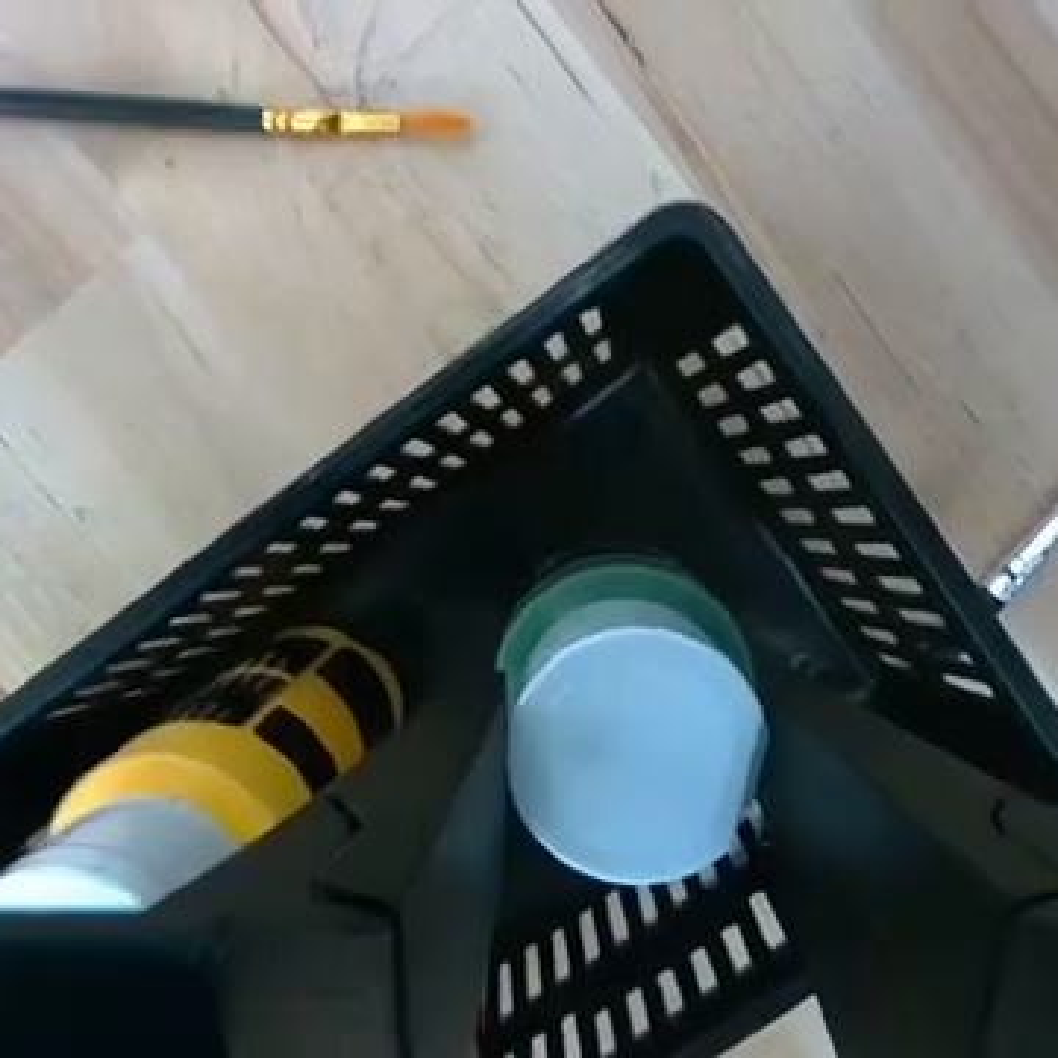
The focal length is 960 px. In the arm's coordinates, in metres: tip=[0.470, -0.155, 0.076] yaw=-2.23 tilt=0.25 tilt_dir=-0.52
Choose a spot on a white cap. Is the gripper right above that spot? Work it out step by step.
White cap: at (636, 724)
Going straight down, the gripper lands at: (637, 704)
Offset right in the picture ~ -0.001 m
Offset up in the picture ~ 0.002 m
Picture right, in the arm's axes = (cos(yaw), sin(yaw)) = (cos(-2.23), sin(-2.23)) = (-0.612, -0.790)
Picture up, in the arm's axes = (-sin(yaw), cos(yaw)) = (0.790, -0.612)
Move = offset right * picture right + offset up * picture up = -0.001 * (-0.612, -0.790) + 0.002 * (0.790, -0.612) = (0.002, 0.000) m
New position = tip + move = (0.470, -0.155) + (0.002, 0.000) = (0.472, -0.155) m
Length of the move = sqrt(0.002**2 + 0.000**2) = 0.002 m
Lined up (within 0.02 m)? 0.002 < 0.02, so yes
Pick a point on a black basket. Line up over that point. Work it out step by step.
Black basket: at (642, 424)
Going straight down, the gripper lands at: (637, 704)
Offset right in the picture ~ 0.005 m
Offset up in the picture ~ 0.033 m
Picture right, in the arm's axes = (cos(yaw), sin(yaw)) = (cos(-2.23), sin(-2.23)) = (-0.612, -0.790)
Picture up, in the arm's axes = (-sin(yaw), cos(yaw)) = (0.790, -0.612)
Move = offset right * picture right + offset up * picture up = 0.005 * (-0.612, -0.790) + 0.033 * (0.790, -0.612) = (0.023, -0.024) m
New position = tip + move = (0.470, -0.155) + (0.023, -0.024) = (0.493, -0.179) m
Length of the move = sqrt(0.023**2 + (-0.024)**2) = 0.033 m
Lined up before moving (within 0.02 m)? 0.033 >= 0.02, so no
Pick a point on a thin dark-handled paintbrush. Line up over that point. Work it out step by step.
Thin dark-handled paintbrush: at (113, 107)
Going straight down, the gripper lands at: (637, 704)
Offset right in the picture ~ -0.099 m
Offset up in the picture ~ 0.095 m
Picture right, in the arm's axes = (cos(yaw), sin(yaw)) = (cos(-2.23), sin(-2.23)) = (-0.612, -0.790)
Picture up, in the arm's axes = (-sin(yaw), cos(yaw)) = (0.790, -0.612)
Move = offset right * picture right + offset up * picture up = -0.099 * (-0.612, -0.790) + 0.095 * (0.790, -0.612) = (0.136, 0.020) m
New position = tip + move = (0.470, -0.155) + (0.136, 0.020) = (0.606, -0.135) m
Length of the move = sqrt(0.136**2 + 0.020**2) = 0.137 m
Lined up before moving (within 0.02 m)? 0.137 >= 0.02, so no
